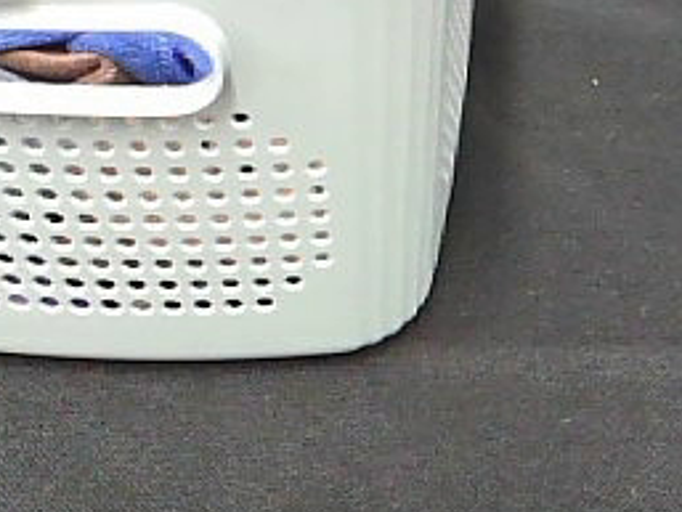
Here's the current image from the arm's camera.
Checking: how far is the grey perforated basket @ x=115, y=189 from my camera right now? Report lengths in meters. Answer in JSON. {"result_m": 0.405}
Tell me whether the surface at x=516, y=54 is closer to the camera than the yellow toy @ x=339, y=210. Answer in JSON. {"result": null}
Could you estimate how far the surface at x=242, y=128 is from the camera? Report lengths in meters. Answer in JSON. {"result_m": 0.386}
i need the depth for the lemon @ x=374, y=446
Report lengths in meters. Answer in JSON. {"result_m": null}
